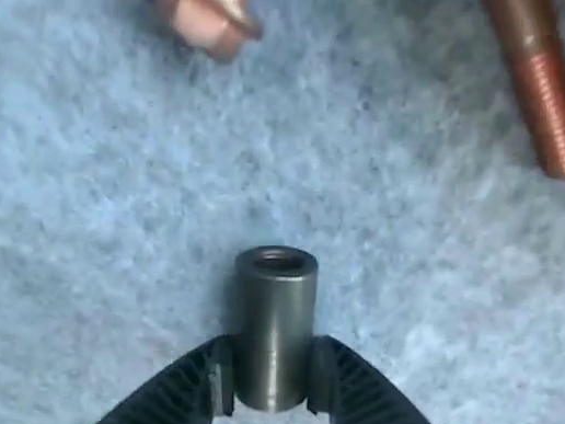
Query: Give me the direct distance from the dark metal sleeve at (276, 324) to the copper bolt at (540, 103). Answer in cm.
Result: About 6.6 centimetres, straight-line.
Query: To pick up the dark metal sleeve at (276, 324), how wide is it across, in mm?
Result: The dark metal sleeve at (276, 324): about 16 millimetres.
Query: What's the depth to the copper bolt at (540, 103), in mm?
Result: It's 91 millimetres away.
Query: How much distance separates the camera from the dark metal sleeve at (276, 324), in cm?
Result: 10.2 centimetres, roughly.
